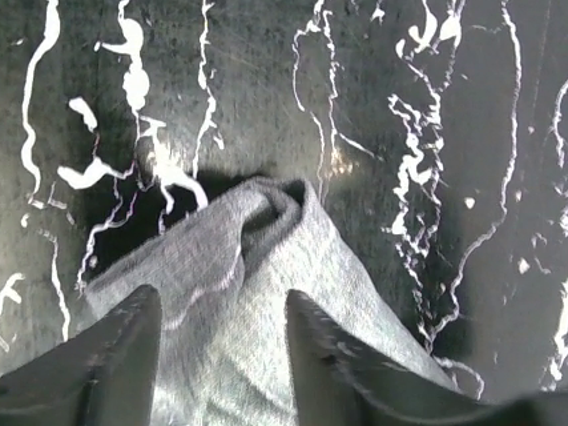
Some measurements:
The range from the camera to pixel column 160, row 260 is eighteen centimetres.
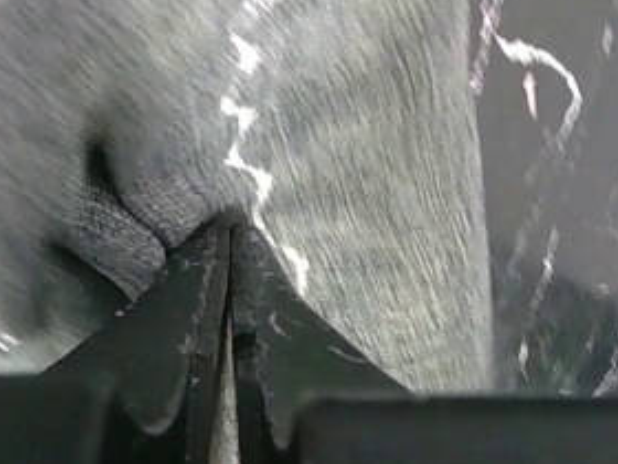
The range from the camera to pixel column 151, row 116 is thirteen centimetres.
